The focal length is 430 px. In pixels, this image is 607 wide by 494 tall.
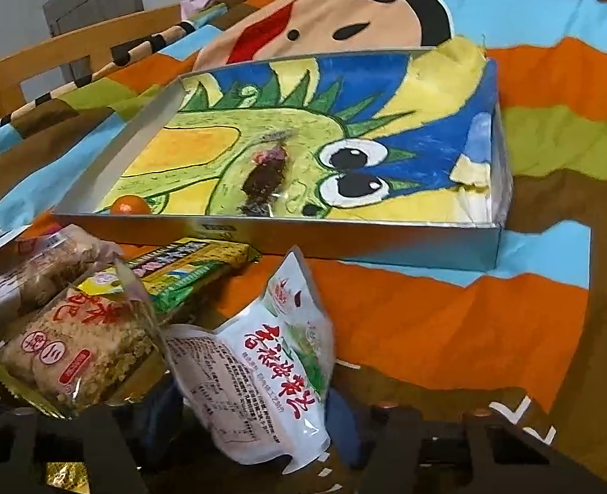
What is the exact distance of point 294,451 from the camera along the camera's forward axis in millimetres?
114

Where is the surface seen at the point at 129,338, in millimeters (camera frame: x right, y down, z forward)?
(-88, 46, 200)

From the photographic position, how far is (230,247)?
26.1 centimetres

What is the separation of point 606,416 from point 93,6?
2.077 m

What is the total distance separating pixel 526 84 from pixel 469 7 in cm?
13.8

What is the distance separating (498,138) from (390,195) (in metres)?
0.086

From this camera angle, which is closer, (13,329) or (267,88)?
(13,329)

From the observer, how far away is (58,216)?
328mm

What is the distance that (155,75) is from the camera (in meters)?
0.523

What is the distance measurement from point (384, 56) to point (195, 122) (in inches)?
8.39

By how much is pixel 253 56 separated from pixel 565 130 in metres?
0.355

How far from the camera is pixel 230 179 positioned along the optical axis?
13.68 inches

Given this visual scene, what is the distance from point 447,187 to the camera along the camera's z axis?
27.6 centimetres

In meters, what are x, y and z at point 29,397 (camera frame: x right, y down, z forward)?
(-0.137, 0.074, 0.173)

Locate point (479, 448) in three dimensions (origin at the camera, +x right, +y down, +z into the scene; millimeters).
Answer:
(35, 37, 70)

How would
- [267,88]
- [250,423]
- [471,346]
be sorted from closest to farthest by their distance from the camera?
[250,423], [471,346], [267,88]

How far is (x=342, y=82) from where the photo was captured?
413 millimetres

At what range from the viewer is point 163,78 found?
0.511 m

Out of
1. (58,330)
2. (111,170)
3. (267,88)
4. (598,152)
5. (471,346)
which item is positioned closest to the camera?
(471,346)

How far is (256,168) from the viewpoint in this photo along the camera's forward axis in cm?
33.3

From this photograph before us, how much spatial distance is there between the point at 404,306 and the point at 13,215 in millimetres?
364

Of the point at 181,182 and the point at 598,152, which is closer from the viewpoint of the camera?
the point at 598,152
